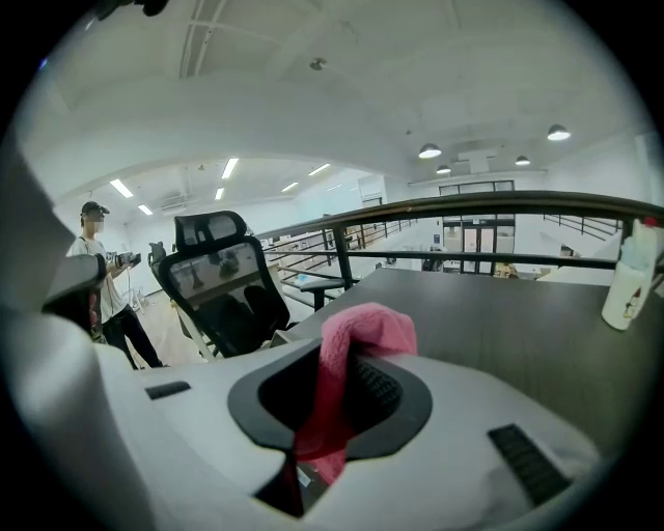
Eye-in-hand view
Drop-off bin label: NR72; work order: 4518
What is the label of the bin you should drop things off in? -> NR72
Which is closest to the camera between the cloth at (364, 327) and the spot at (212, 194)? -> The cloth at (364, 327).
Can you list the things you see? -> Pink cloth, bottle, tabletop, office chair, railing, person, ceiling lights
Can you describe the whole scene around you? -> I'm in a large white room with ceiling lights, beside a dark tabletop with a black railing behind it. A pink cloth hangs over the dark opening in front of me, and a white bottle stands on the right. On the left there is a black mesh office chair and a person in a cap.
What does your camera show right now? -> It shows a pink cloth held in front of me in a bright white indoor space, with a dark tabletop, a black mesh office chair and a person nearby.
